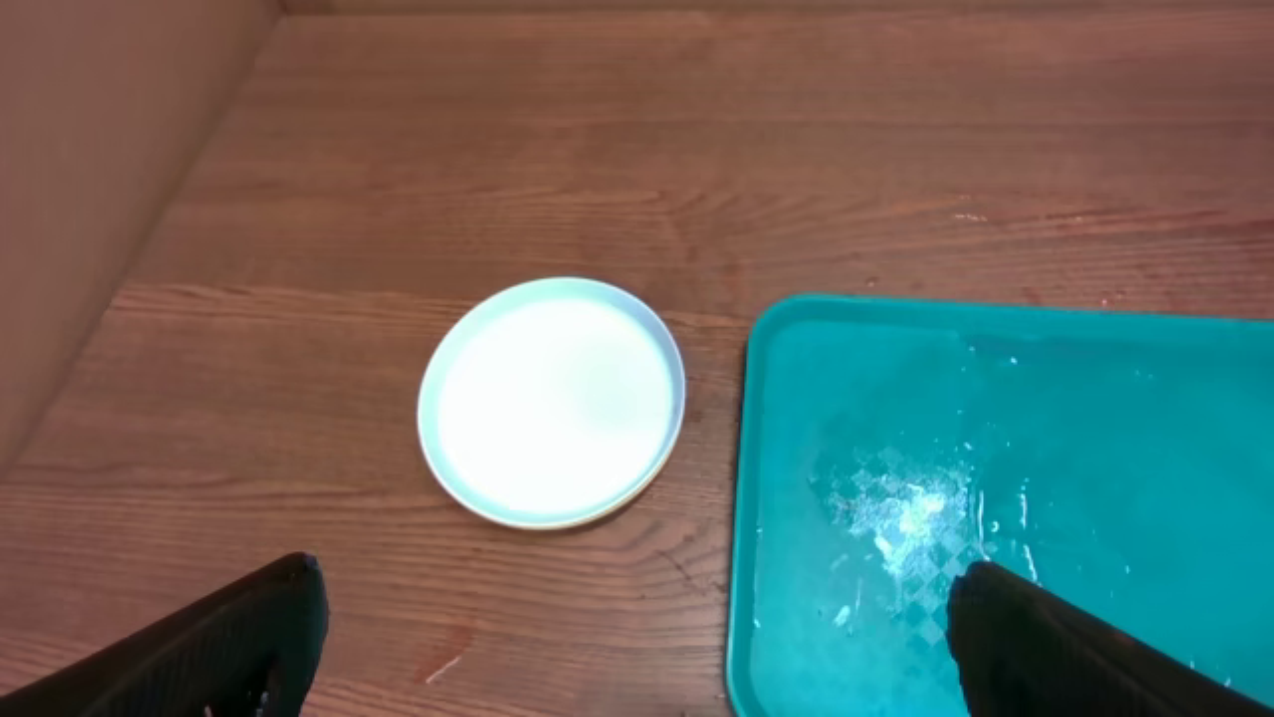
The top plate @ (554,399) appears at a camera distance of 464 millimetres.
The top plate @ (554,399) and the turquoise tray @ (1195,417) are 429 millimetres apart.
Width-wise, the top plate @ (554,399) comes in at 185 millimetres.
